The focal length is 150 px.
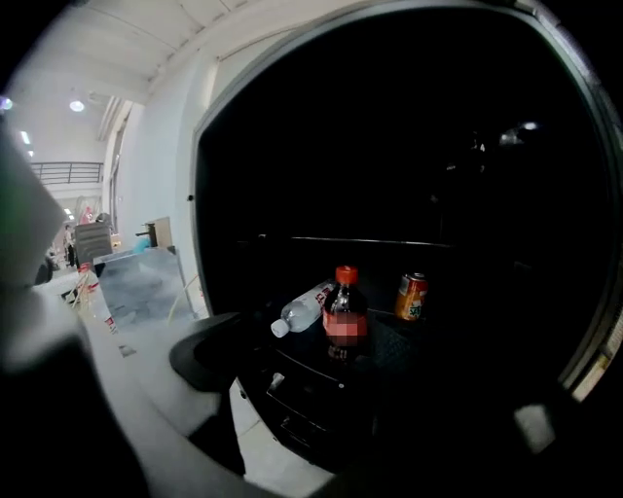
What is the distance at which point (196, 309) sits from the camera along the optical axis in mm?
806

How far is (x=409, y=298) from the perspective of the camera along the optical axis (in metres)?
0.25

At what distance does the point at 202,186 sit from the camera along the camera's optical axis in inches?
6.03

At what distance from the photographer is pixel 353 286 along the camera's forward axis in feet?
0.61

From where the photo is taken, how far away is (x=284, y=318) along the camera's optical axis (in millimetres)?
260

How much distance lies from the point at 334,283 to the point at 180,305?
0.99m

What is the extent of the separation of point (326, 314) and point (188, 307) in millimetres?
1064

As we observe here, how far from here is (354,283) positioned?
0.18 meters

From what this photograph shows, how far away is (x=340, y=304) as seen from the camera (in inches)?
7.01

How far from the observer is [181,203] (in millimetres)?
755

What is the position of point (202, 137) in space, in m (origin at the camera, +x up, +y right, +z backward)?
(0.133, -0.131, -0.133)

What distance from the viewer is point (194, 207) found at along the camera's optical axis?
0.15m

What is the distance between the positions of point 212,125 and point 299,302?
1.028ft

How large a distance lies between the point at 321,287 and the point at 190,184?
32.5cm

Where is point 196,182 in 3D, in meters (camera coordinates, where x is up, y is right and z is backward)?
(0.079, -0.141, -0.148)

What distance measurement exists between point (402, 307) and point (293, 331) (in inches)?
8.93

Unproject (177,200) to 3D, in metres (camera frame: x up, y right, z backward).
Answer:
(0.282, -0.835, -0.726)

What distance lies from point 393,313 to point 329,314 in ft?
0.73
